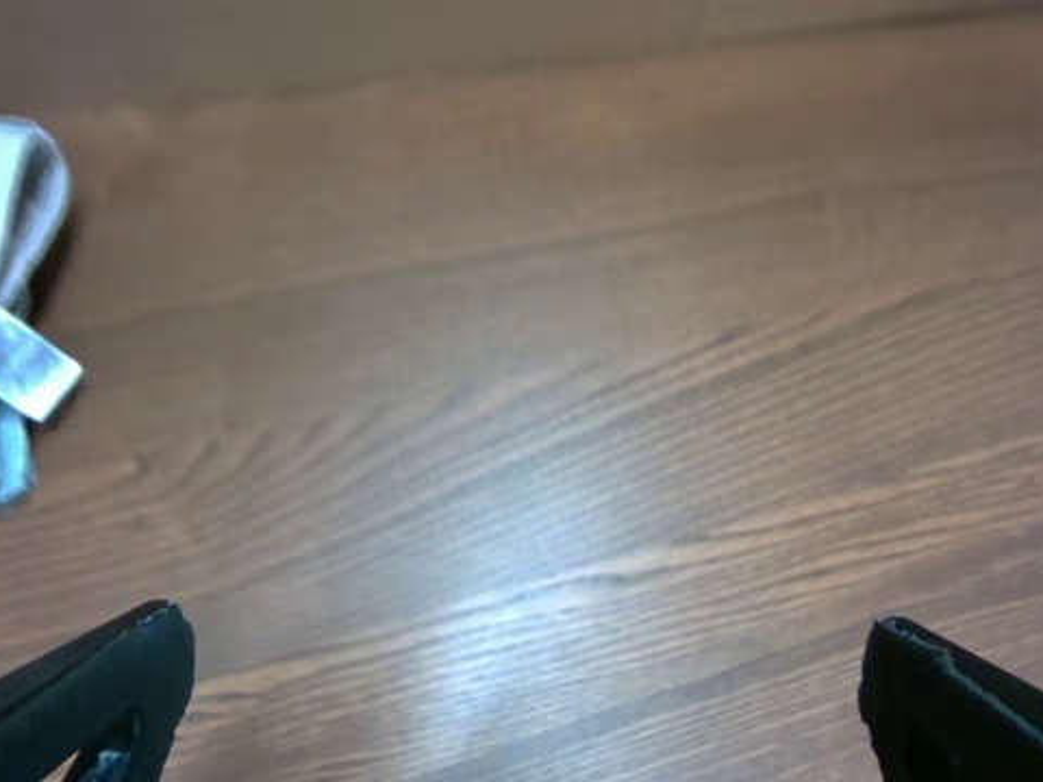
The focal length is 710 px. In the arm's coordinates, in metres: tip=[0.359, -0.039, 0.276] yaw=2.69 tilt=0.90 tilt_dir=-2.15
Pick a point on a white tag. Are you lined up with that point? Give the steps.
White tag: pixel (24, 370)
Going straight down, the gripper lands at: (439, 698)
Error right in the picture ≈ -0.217 m
Error up in the picture ≈ 0.147 m
Picture right, in the arm's axes = (cos(yaw), sin(yaw)) = (cos(2.69), sin(2.69)) = (-0.900, 0.436)
Picture up, in the arm's axes = (-sin(yaw), cos(yaw)) = (-0.436, -0.900)
Move = error right × picture right + error up × picture up = -0.217 × (-0.900, 0.436) + 0.147 × (-0.436, -0.900) = (0.131, -0.227) m
Target = tip + move = (0.359, -0.039) + (0.131, -0.227) = (0.490, -0.266) m
Distance to move = √(0.131² + (-0.227)²) = 0.262 m
Lined up (within 0.02 m)? 0.262 ≥ 0.02, so no
